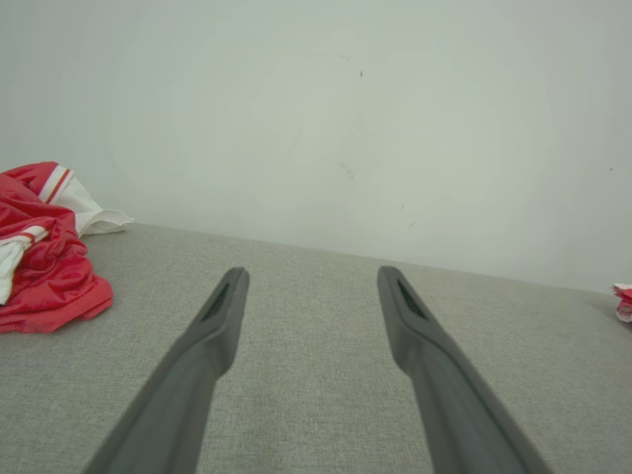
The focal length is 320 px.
I want to know how far the spot at pixel (83, 438) is from the camera.
[A] 1.9 inches
[B] 6.6 inches
[C] 2.9 inches
[D] 4.3 inches
B

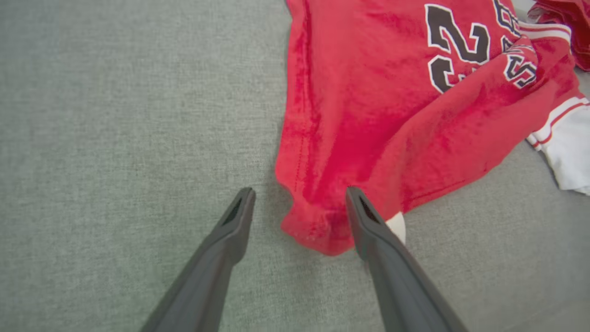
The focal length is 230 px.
I want to know how far the spot at pixel (199, 135) is from the camera.
[A] 4.7 inches
[B] 2.3 inches
A

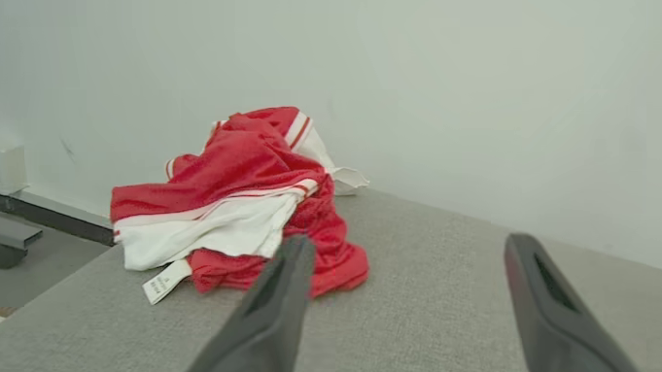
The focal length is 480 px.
I want to know how far the spot at pixel (60, 360) is from the camera.
[A] 6.7 inches
[B] 10.5 inches
B

